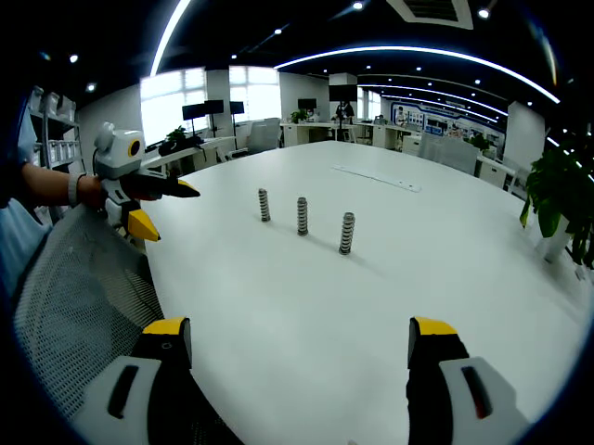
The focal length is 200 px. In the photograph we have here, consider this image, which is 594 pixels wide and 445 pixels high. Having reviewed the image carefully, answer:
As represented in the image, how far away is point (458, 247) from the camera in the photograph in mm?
253

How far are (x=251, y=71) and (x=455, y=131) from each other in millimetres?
6236

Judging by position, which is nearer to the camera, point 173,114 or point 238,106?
point 173,114

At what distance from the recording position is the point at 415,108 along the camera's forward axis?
17.852 feet

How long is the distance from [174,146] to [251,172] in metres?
1.848

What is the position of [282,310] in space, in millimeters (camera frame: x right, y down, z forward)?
(-19, 86, 191)

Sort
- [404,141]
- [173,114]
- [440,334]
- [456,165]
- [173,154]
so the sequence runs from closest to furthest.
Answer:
1. [440,334]
2. [456,165]
3. [173,154]
4. [404,141]
5. [173,114]

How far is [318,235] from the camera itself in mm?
305

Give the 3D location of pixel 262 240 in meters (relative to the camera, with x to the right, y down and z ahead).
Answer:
(-0.060, 0.019, 0.297)

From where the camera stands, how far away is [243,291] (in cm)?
21.3

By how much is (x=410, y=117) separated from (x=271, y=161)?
743.9 centimetres

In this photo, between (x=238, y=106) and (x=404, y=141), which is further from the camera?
(x=238, y=106)

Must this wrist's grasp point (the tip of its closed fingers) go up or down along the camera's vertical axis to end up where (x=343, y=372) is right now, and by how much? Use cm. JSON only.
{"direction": "down", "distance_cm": 6.2}

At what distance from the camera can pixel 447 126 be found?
4.369 metres

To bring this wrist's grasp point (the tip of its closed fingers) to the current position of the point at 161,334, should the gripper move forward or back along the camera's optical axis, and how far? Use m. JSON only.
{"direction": "back", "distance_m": 0.060}

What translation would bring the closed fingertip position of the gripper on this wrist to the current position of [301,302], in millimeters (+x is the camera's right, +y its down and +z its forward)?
(-4, 18, 74)

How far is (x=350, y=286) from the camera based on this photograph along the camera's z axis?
8.43 inches

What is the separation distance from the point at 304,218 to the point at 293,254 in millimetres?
59

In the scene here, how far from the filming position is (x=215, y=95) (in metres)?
3.614

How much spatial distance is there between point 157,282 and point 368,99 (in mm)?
8231

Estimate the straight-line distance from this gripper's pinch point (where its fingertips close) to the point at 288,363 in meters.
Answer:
0.061

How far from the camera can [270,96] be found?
15.037 feet

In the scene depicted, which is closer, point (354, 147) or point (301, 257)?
point (301, 257)

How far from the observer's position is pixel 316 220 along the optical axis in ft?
1.128

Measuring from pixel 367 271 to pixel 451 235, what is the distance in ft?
0.686

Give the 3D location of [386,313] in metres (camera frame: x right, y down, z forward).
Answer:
(0.091, 0.090, 0.178)

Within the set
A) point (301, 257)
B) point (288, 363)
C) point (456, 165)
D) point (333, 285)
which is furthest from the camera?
point (456, 165)
